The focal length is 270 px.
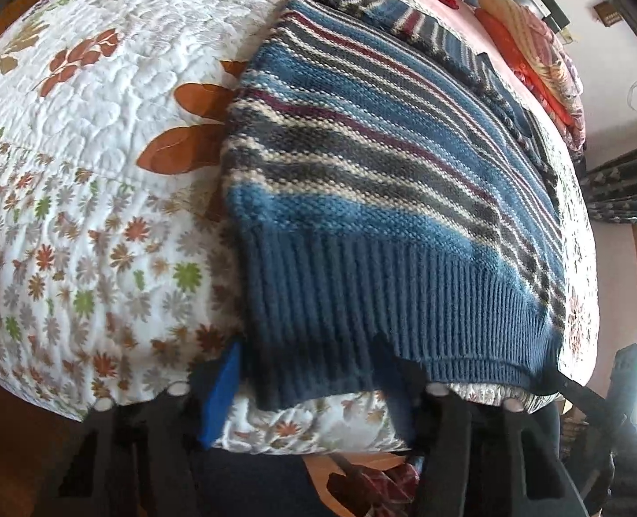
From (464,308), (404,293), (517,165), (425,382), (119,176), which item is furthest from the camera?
(517,165)

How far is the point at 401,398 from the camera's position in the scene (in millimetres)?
79

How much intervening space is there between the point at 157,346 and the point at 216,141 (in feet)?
0.36

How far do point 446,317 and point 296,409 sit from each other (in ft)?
0.37

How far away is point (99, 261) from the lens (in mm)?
98

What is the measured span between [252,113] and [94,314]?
0.13 m

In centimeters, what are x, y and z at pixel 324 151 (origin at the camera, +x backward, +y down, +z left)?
(-14.5, -6.1, -0.4)

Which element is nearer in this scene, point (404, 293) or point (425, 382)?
point (425, 382)

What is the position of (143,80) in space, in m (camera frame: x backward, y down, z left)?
(-0.117, -0.116, 0.109)

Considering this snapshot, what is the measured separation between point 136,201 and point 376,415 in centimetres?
17.5

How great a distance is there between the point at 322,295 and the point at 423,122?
0.17 m

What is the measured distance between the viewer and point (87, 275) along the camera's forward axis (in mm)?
94

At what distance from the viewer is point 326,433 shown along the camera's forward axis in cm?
12.4

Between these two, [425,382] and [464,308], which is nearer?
[425,382]

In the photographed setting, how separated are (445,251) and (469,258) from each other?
0.03 metres

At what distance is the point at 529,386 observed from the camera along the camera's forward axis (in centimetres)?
20.8

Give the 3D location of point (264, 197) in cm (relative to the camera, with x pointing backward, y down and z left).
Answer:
(-12.1, -2.8, 2.5)

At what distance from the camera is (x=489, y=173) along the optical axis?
22.2cm

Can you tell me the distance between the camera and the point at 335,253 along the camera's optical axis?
0.445 ft

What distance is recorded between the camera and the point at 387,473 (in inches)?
13.66

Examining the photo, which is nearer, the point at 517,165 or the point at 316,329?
the point at 316,329

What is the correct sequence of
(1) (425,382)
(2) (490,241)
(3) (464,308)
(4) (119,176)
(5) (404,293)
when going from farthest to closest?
(2) (490,241)
(3) (464,308)
(5) (404,293)
(4) (119,176)
(1) (425,382)

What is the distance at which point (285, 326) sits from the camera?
11.5cm
